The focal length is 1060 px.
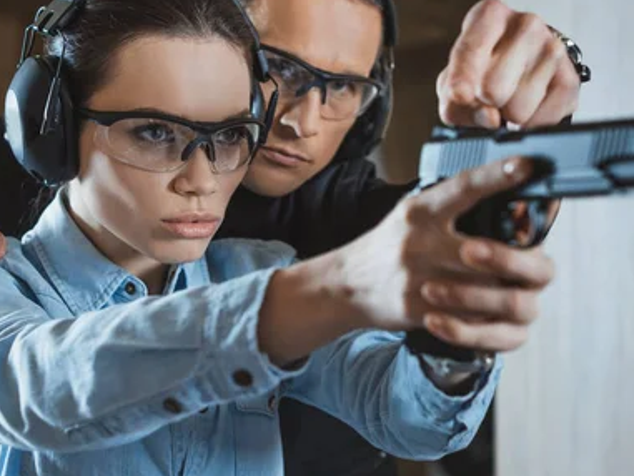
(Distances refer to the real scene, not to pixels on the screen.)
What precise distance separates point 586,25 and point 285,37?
85 cm

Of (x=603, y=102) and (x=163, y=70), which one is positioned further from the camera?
(x=603, y=102)

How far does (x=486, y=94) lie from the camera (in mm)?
729

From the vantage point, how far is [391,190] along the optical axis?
120cm

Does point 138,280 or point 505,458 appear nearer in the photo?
point 138,280

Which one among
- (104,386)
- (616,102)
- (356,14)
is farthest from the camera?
(616,102)

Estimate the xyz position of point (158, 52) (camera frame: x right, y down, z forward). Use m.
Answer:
(-0.11, -0.13, 0.75)

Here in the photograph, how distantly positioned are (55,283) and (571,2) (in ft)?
3.98

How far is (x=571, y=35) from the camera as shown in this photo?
1.76m

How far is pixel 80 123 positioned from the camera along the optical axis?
791 millimetres

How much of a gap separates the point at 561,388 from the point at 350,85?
944 millimetres

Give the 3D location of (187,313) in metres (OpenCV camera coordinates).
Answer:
(-0.08, 0.04, 0.63)

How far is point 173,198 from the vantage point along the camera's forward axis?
0.75 metres

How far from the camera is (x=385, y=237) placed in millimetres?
576

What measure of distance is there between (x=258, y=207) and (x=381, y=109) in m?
0.21

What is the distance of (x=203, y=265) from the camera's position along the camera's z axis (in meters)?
0.92

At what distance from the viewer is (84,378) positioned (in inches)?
25.1

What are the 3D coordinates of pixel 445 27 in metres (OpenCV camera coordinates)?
(0.42, -0.70, 3.49)

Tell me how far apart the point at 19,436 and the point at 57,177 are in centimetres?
22

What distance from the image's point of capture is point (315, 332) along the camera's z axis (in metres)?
0.60

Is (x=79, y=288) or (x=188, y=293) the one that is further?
(x=79, y=288)

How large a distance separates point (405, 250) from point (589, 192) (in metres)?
0.10

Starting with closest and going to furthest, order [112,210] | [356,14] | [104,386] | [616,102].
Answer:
[104,386] → [112,210] → [356,14] → [616,102]
